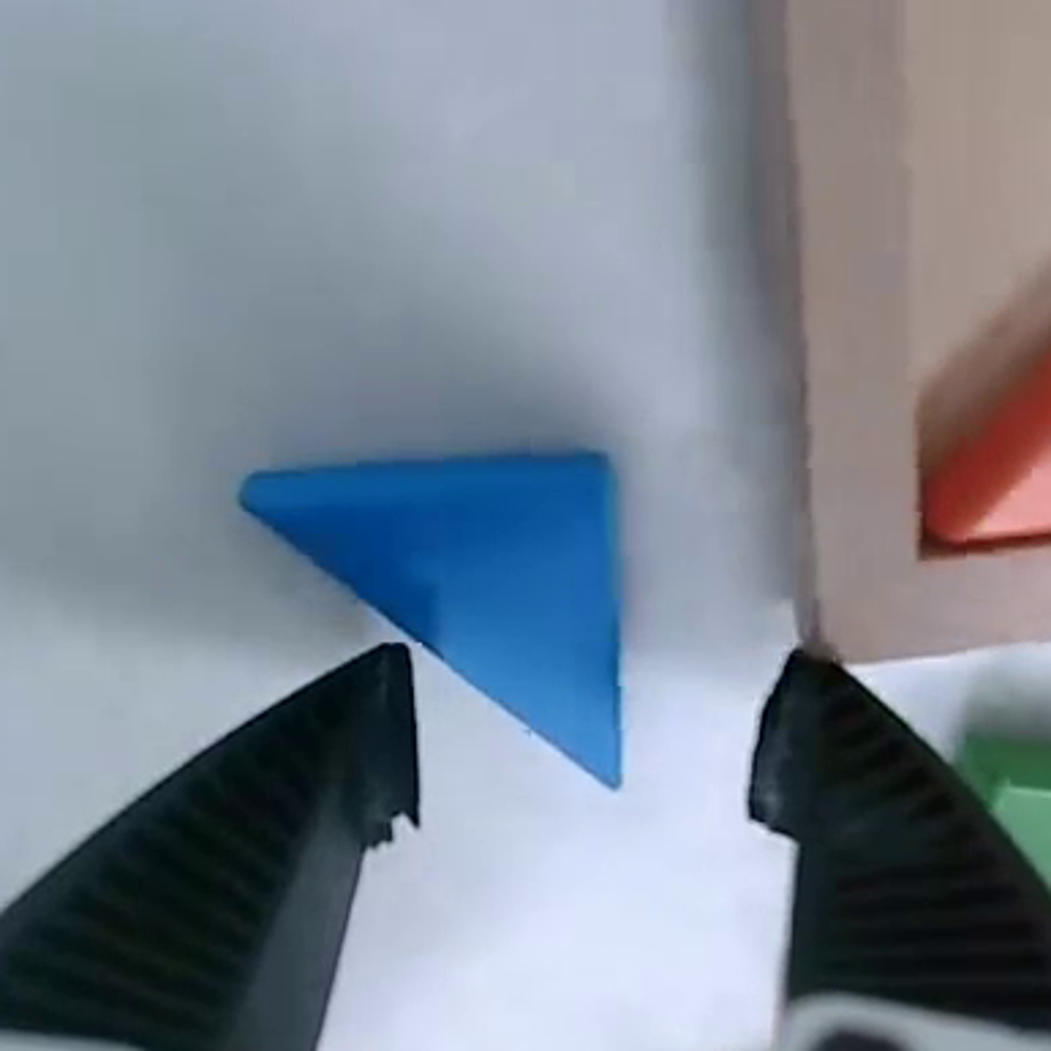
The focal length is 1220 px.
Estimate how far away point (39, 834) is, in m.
0.13
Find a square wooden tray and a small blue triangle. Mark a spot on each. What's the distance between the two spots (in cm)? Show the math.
Square wooden tray: pixel (1022, 55), depth: about 10.0 cm
Small blue triangle: pixel (488, 554), depth: about 11.6 cm
Difference across the image: about 6.0 cm
Depth difference = 11.6 - 10.0 = 1.6 cm
Straight-line distance = sqrt(difference across the image^2 + depth difference^2) = sqrt(6.0^2 + 1.6^2) = 6.2 cm
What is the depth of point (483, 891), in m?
0.13
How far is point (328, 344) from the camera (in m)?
0.11
